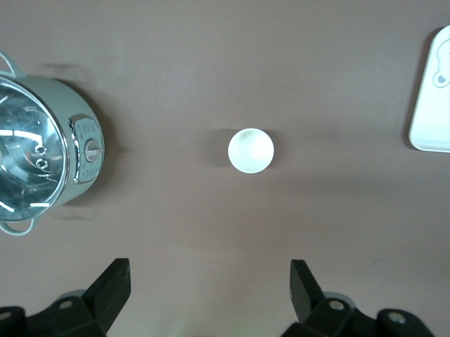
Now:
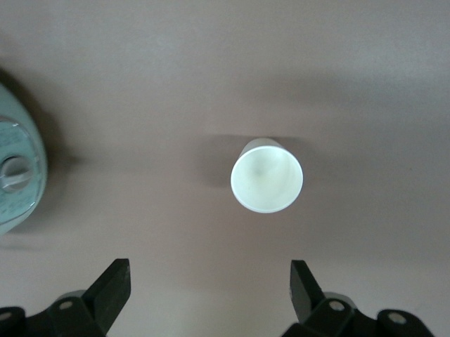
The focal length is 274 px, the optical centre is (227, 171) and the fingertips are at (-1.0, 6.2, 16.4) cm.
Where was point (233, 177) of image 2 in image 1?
[229, 151]
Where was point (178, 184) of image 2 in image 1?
[192, 165]
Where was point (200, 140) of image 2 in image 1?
[207, 133]
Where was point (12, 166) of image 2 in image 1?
[90, 144]
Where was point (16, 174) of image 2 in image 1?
[93, 149]
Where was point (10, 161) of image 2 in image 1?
[90, 142]
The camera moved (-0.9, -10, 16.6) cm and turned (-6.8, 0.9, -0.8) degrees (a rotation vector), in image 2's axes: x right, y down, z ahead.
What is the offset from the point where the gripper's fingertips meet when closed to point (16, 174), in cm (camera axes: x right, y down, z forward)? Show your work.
Same point in image 1: (93, 149)
Lens distortion: small
Corrected for the turn = (93, 149) rotated by (6.8, -0.9, 0.8) degrees = (86, 114)
Disparity in x = 86 − 16 = 70 px
Pixels from centre = 86 − 227 = -141 px
Depth = (focal length × move right − pixels from centre × move ahead) ÷ disparity = (274 × (-0.9) − (-141) × 16.6) ÷ 70 = (-246.6 − (-2340.6)) ÷ 70 = 2094 ÷ 70 = 29.9 cm
Right of the camera ≈ -23.3 cm
Down from the camera ≈ 0.3 cm
From the fingertips = (right, down, depth) − fingertips = (-23.3, 0.3, 29.9) − (-1.0, 6.2, 16.4) = (-22.3, -5.9, 13.5) cm
Is that point where the fingertips would close? no
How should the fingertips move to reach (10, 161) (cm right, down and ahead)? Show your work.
Same point in image 1: (90, 142)
Lens distortion: small
Corrected for the turn = (90, 142) rotated by (6.8, -0.9, 0.8) degrees = (82, 106)
Disparity in x = 82 − 10 = 72 px
Pixels from centre = 82 − 227 = -145 px
Depth = (focal length × move right − pixels from centre × move ahead) ÷ disparity = (274 × (-0.9) − (-145) × 16.6) ÷ 72 = (-246.6 − (-2407)) ÷ 72 = 2160.4 ÷ 72 = 30.0 cm
Right of the camera ≈ -24.0 cm
Down from the camera ≈ -1.1 cm
From the fingertips = (right, down, depth) − fingertips = (-24.0, -1.1, 30.0) − (-1.0, 6.2, 16.4) = (-23.0, -7.3, 13.6) cm
Is that point where the fingertips would close? no
